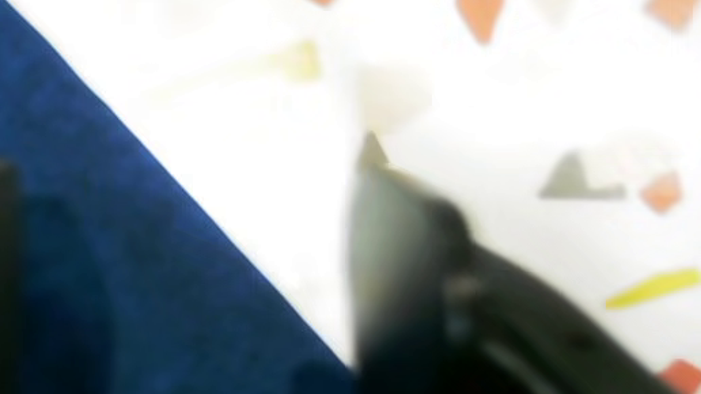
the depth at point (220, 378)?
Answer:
That's 11.3 cm.
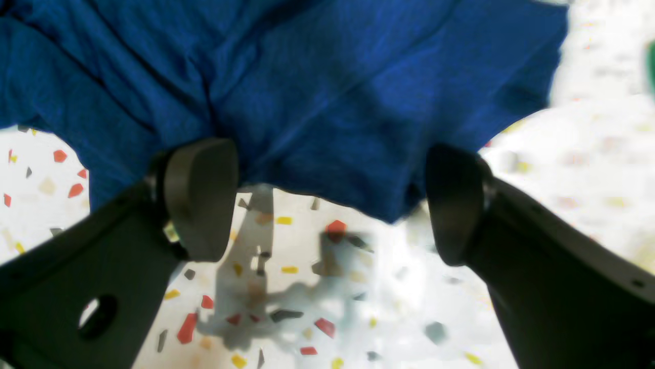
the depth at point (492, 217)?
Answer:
That's 7.0 cm.
